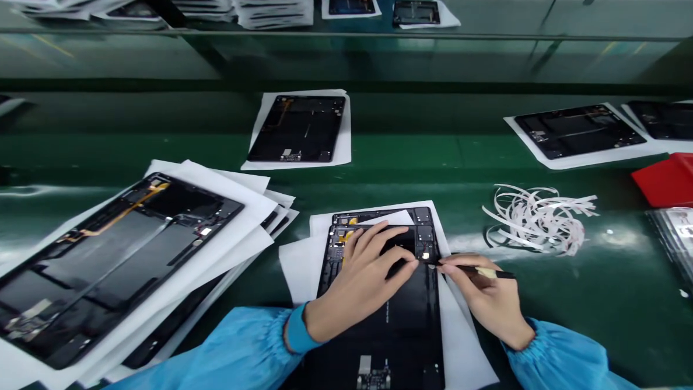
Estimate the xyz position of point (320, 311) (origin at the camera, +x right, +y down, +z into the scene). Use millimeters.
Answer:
(-23, 158, 206)

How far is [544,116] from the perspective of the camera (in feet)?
0.952

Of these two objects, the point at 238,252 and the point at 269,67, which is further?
the point at 269,67

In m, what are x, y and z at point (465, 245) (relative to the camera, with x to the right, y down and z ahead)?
(0.178, 0.103, 0.238)

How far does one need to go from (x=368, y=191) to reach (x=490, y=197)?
0.212 meters

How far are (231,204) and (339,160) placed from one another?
0.179 m

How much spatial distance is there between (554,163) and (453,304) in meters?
0.369

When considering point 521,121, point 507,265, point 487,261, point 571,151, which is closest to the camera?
point 487,261

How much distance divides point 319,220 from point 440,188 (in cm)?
21.0

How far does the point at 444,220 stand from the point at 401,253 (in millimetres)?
106

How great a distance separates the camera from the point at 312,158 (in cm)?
38.5

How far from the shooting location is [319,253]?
28.6 centimetres

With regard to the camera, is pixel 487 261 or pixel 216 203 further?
pixel 216 203

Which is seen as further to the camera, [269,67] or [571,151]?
[269,67]

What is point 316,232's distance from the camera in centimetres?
30.6

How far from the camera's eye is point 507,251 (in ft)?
0.706

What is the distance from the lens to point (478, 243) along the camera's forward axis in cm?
23.3

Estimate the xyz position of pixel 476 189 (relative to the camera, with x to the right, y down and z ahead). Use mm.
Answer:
(219, -13, 264)

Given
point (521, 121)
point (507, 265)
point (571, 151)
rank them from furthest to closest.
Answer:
point (521, 121)
point (571, 151)
point (507, 265)

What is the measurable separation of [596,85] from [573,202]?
1025mm

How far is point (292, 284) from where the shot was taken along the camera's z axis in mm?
286

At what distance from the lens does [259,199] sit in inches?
12.18

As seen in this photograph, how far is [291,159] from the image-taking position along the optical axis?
398 mm
